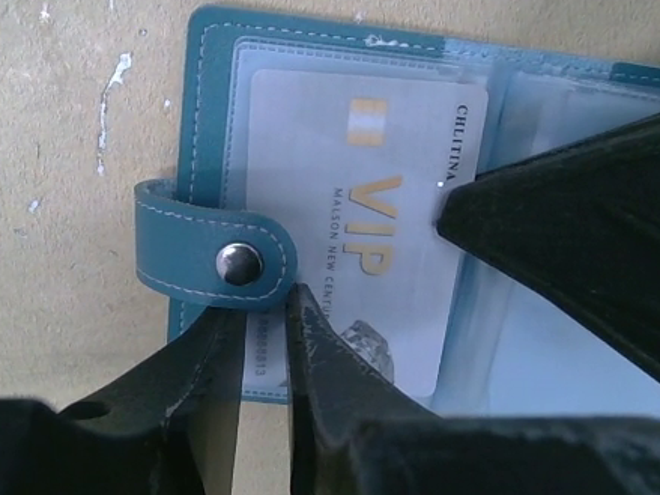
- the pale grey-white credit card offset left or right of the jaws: 2.2cm to the right
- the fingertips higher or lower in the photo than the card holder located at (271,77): lower
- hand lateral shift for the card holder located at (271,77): 0.2cm to the right
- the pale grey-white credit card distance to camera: 14.0cm
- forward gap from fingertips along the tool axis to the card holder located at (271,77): 3.0cm
